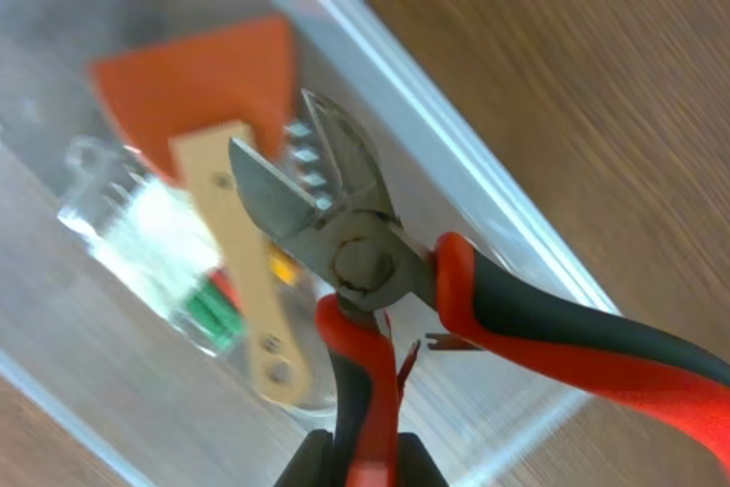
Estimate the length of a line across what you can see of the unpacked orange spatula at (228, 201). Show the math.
Physical span ≈ 17.6 cm
Endpoints: (187, 39), (279, 401)
Apparent span = √((279 − 187)² + (401 − 39)²) = 374 px
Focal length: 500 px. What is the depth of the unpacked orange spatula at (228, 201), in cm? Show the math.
Distance = focal length × physical span ÷ apparent span = 500 × 17.6 ÷ 374 = 23.5 cm
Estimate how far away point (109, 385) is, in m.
0.299
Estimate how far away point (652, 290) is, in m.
0.277
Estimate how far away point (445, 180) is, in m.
0.267
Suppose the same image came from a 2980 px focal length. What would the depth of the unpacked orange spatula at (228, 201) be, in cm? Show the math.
Distance = focal length × physical span ÷ apparent span = 2980 × 17.6 ÷ 374 = 140.2 cm
